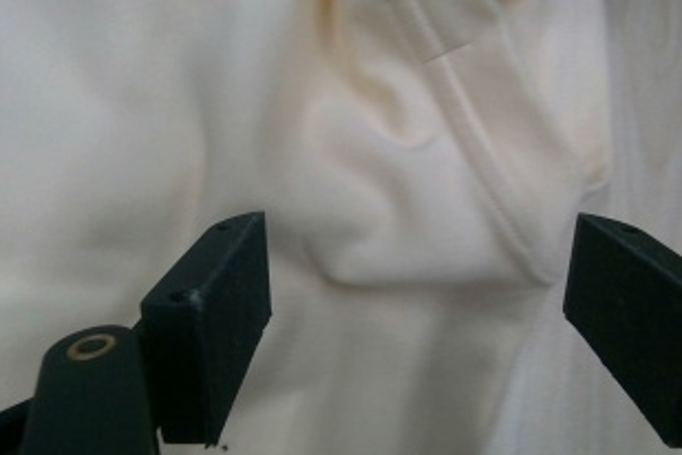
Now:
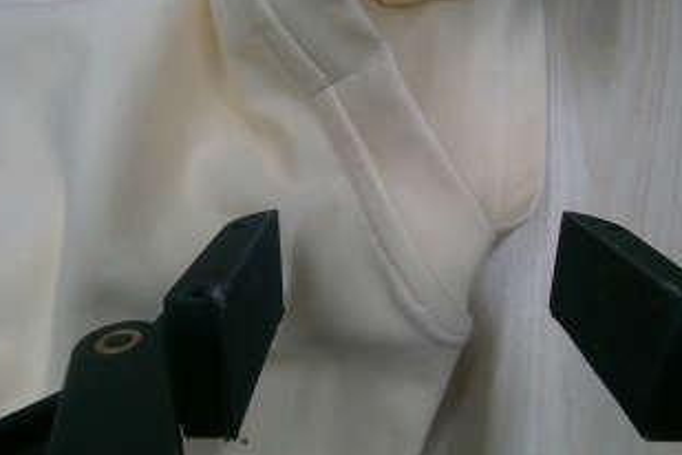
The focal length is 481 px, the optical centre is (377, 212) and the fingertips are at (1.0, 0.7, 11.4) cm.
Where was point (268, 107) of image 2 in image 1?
[380, 71]
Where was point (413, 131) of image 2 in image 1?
[523, 97]
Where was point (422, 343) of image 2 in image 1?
[521, 282]
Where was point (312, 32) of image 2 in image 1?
[438, 4]
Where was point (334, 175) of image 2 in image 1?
[442, 134]
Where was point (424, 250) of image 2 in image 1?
[530, 199]
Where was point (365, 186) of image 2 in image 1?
[473, 144]
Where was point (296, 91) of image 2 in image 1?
[409, 58]
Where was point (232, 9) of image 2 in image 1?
out of view
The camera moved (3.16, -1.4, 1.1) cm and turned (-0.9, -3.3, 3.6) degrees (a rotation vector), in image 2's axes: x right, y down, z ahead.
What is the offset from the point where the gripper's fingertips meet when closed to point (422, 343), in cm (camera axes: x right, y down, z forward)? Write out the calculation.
Match in image 1: (521, 282)
Lens distortion: small
With the camera's turn undone = (521, 282) rotated by (0.9, 3.3, -3.6) degrees = (555, 265)
Disparity in x = 555 - 422 = 133 px
Pixels from centre = 555 - 377 = 178 px
Depth = (focal length * move right - pixels from centre * move ahead) / disparity = (481 * 3.16 - 178 * 1.1) / 133 = (1519.96 - 195.8) / 133 = 1324.16 / 133 = 10.0 cm
Right of the camera = (x - centre x) * depth / focal length = (422 - 377) * 10.0 / 481 = 0.9 cm
Down from the camera = (y - centre y) * depth / focal length = (343 - 212) * 10.0 / 481 = 2.7 cm
From the fingertips = (right, down, depth) - fingertips = (0.9, 2.7, 10.0) - (1.0, 0.7, 11.4) = (-0.1, 2.0, -1.4) cm
Would the fingertips close on that exact spot? maybe
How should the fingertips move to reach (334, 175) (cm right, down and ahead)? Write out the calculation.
Match in image 1: (442, 134)
Lens distortion: small
With the camera's turn undone = (442, 134) rotated by (0.9, 3.3, -3.6) degrees = (465, 121)
Disparity in x = 465 - 334 = 131 px
Pixels from centre = 465 - 377 = 88 px
Depth = (focal length * move right - pixels from centre * move ahead) / disparity = (481 * 3.16 - 88 * 1.1) / 131 = (1519.96 - 96.8) / 131 = 1423.16 / 131 = 10.9 cm
Right of the camera = (x - centre x) * depth / focal length = (334 - 377) * 10.9 / 481 = -1.0 cm
Down from the camera = (y - centre y) * depth / focal length = (175 - 212) * 10.9 / 481 = -0.8 cm
From the fingertips = (right, down, depth) - fingertips = (-1.0, -0.8, 10.9) - (1.0, 0.7, 11.4) = (-2.0, -1.5, -0.5) cm
Would the fingertips close on that exact spot? maybe
